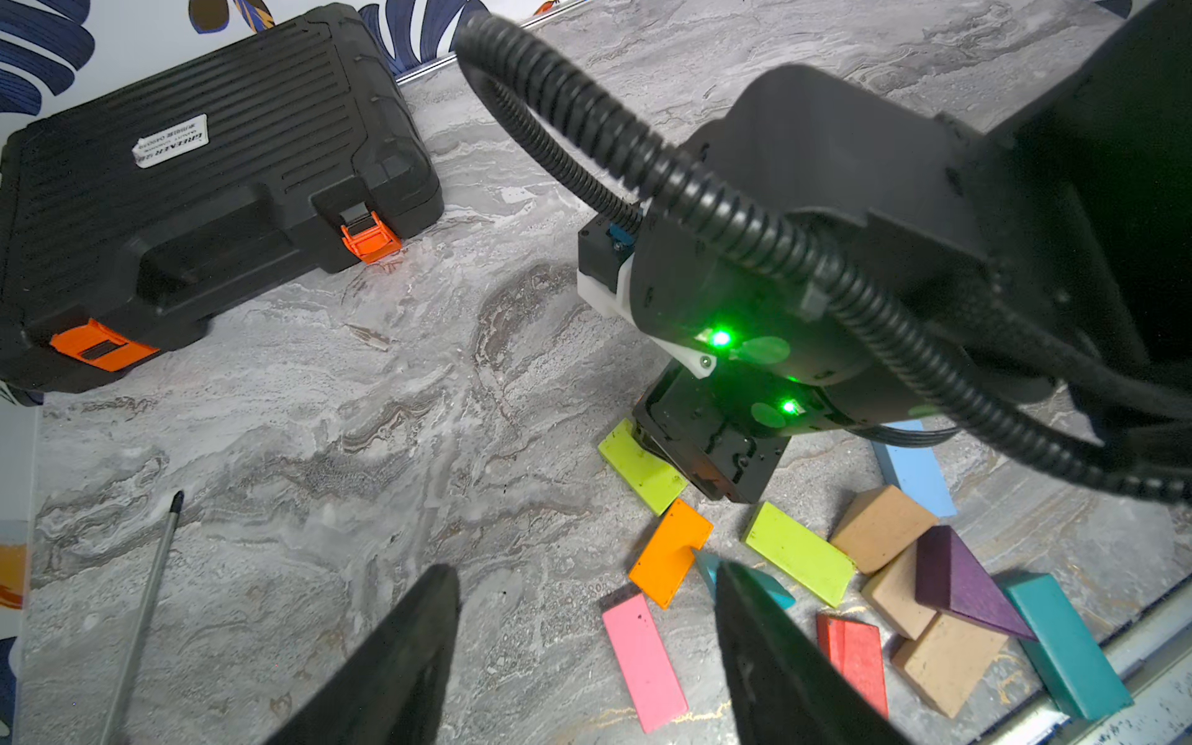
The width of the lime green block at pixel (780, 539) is 0.03 m.
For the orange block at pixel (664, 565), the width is 0.03 m.
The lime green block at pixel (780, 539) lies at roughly 0.27 m from the camera.
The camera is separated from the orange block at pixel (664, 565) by 0.27 m.
